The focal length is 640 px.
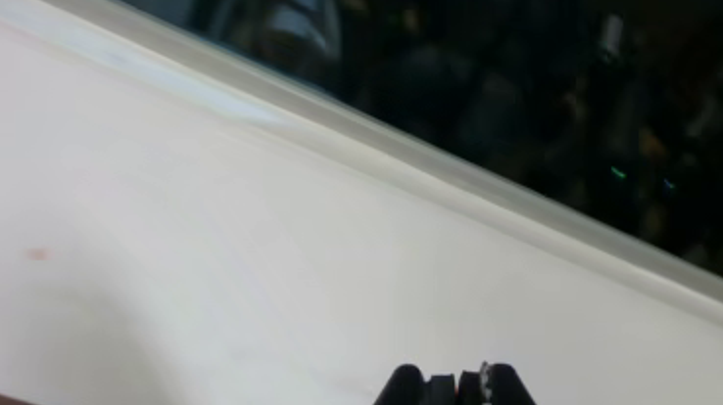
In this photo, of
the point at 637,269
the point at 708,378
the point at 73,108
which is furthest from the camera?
the point at 708,378

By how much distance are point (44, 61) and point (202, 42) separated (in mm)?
110

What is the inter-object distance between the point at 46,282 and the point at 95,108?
0.564ft

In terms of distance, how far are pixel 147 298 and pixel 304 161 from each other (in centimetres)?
19.3

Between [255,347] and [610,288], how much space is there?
32.5 centimetres

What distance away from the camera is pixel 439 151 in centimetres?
58.3

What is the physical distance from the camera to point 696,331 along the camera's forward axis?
56.7 centimetres

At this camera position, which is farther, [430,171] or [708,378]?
[708,378]

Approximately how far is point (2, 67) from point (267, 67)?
18.6 cm

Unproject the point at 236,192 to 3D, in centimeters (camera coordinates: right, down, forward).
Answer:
(-9.8, -0.8, 53.1)

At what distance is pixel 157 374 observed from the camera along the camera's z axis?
625mm

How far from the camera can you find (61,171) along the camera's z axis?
532 millimetres

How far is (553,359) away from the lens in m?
0.590

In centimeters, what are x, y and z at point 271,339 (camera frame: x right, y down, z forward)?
(-7.8, 12.3, 59.8)

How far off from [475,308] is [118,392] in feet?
1.124

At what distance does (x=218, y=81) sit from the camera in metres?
0.495

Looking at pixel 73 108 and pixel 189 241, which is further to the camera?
pixel 189 241

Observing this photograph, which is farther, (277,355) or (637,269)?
(277,355)

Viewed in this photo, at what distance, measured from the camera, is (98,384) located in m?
0.635

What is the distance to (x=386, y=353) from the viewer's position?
59.7cm

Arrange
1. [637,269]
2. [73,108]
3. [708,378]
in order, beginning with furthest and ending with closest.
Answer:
[708,378]
[637,269]
[73,108]

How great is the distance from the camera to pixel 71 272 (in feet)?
1.893

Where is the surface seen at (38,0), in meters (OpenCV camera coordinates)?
(-0.223, -0.142, 0.475)
